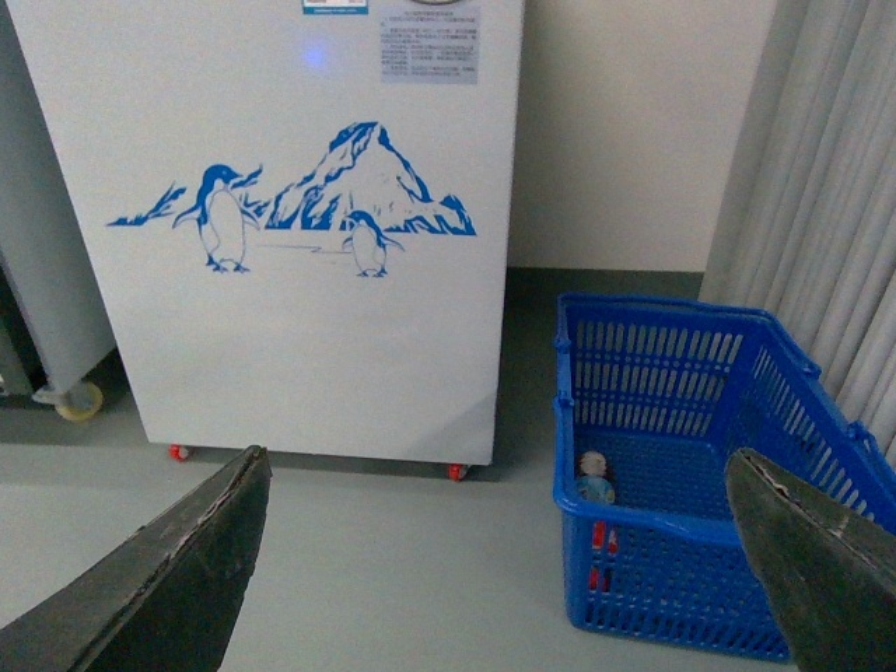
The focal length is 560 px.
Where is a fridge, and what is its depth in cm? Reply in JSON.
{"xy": [287, 168], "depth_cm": 62.1}
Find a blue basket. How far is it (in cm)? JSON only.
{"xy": [669, 384], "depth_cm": 91.1}
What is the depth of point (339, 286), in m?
0.69
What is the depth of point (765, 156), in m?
0.95
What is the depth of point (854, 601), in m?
0.07
